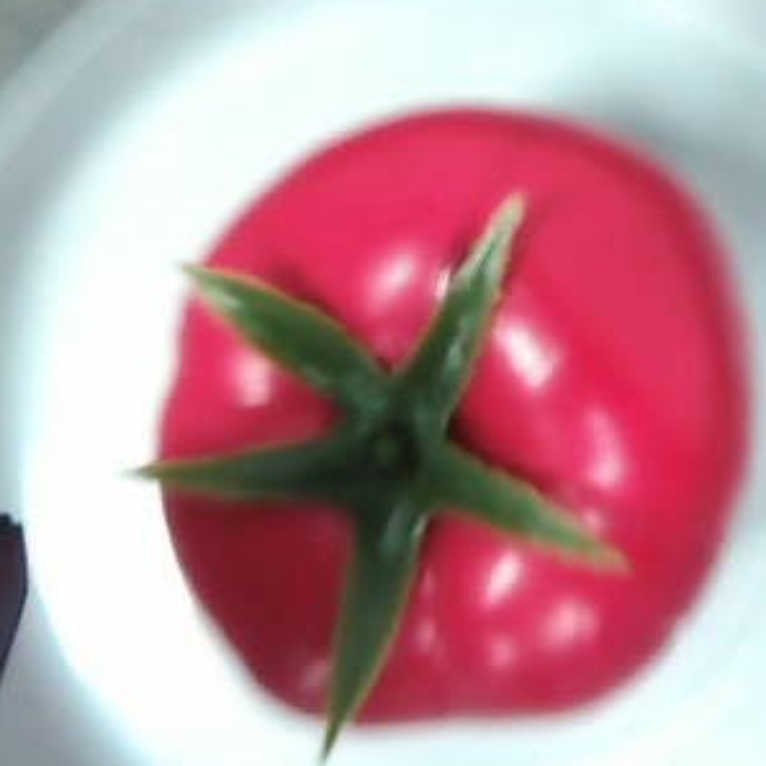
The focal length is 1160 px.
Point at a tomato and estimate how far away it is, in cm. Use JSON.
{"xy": [597, 402], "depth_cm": 12.8}
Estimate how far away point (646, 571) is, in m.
0.130
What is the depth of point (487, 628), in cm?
12.8
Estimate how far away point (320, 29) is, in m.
0.198
